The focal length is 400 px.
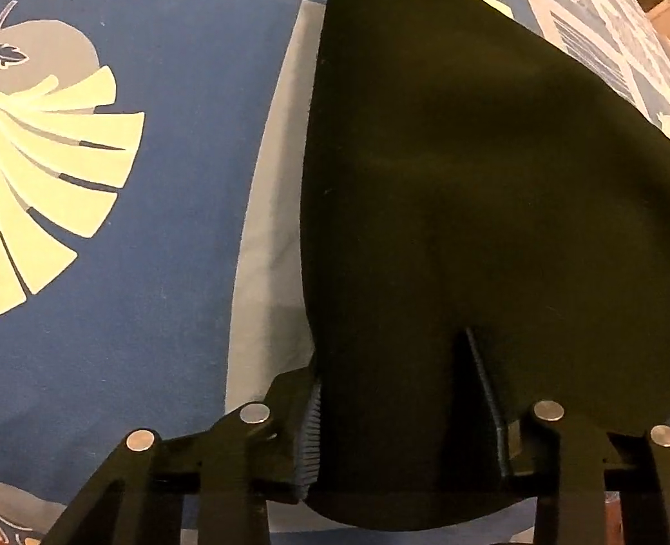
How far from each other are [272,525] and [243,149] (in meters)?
0.134

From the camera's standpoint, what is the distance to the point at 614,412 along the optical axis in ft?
0.444

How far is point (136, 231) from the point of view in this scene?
12.2 cm

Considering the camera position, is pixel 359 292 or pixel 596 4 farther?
pixel 596 4

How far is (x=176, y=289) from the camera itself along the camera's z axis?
12.2cm

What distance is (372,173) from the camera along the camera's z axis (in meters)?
0.125

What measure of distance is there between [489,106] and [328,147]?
0.070m

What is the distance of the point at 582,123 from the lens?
155 mm

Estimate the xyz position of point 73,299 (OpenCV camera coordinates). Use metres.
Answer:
(-0.085, 0.011, 0.107)

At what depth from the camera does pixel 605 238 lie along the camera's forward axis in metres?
0.152

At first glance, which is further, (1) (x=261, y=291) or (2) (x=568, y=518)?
(1) (x=261, y=291)

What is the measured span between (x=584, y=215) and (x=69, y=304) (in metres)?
0.206

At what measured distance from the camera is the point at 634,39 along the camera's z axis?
1.618ft

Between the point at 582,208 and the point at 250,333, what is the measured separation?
0.149 meters

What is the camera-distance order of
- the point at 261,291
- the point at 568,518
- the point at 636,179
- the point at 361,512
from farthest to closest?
the point at 636,179, the point at 261,291, the point at 361,512, the point at 568,518

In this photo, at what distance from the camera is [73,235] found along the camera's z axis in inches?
4.40

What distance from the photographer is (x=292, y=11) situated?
174 millimetres

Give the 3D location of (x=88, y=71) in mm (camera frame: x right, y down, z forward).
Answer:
(-107, -78, 126)

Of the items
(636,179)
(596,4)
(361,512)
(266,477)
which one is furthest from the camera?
(596,4)

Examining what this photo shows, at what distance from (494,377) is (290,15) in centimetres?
19.0

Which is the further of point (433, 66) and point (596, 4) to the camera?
point (596, 4)

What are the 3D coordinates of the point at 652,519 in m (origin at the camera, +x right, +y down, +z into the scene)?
(0.053, 0.047, 0.042)

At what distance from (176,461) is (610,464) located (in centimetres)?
8.7
